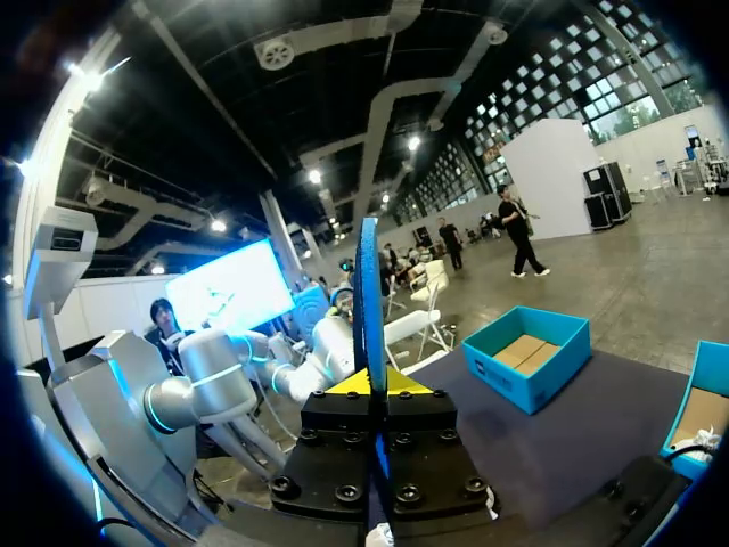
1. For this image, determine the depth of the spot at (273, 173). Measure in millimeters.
~5300 millimeters.
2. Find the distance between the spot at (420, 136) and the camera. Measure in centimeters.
~604.2 centimeters.
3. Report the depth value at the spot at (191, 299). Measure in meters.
~1.478 meters.
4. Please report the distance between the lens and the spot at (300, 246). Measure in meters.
~6.750 meters.
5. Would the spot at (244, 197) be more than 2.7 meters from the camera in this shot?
Yes.
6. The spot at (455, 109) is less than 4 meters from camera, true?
No.
